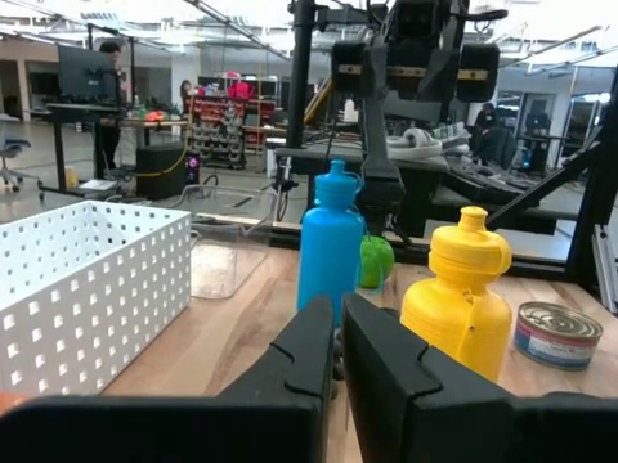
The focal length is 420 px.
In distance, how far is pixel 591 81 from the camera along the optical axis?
14.523 ft

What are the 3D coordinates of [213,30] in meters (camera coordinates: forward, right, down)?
(4.830, -1.119, -2.346)

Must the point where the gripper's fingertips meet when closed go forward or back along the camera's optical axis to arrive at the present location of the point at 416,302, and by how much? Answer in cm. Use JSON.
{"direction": "forward", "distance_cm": 17.4}

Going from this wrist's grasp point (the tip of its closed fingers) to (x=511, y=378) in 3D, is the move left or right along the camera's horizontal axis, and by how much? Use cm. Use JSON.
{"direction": "right", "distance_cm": 20.2}

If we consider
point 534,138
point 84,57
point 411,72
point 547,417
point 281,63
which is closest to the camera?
point 547,417

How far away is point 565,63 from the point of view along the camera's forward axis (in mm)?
4407

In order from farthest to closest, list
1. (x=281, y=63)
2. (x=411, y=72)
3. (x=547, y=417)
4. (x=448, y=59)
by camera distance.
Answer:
(x=281, y=63)
(x=411, y=72)
(x=448, y=59)
(x=547, y=417)

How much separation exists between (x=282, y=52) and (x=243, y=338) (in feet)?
16.291

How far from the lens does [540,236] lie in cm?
105.0

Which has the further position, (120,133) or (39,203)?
(120,133)

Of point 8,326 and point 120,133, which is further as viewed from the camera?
point 120,133

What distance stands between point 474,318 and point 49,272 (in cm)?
44.7

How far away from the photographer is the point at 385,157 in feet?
2.409

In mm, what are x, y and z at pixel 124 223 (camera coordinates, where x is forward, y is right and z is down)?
(517, -232, -10)

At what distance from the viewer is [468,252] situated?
26.1 cm

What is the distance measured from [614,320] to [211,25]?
5.157m

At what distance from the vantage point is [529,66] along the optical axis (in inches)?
175.49

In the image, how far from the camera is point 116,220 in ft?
1.700

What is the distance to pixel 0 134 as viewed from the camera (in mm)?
4701

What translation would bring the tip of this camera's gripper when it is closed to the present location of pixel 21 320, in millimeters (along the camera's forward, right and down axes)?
(151, -192, 37)

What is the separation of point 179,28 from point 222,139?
134.1 centimetres

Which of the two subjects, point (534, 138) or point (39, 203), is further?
point (534, 138)

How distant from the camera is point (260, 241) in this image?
0.793 m

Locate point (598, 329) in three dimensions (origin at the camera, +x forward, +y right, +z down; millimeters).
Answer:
(465, 320, 109)

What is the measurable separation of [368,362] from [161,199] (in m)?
4.802

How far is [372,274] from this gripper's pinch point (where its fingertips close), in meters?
0.517

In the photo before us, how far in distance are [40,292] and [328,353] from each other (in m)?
0.274
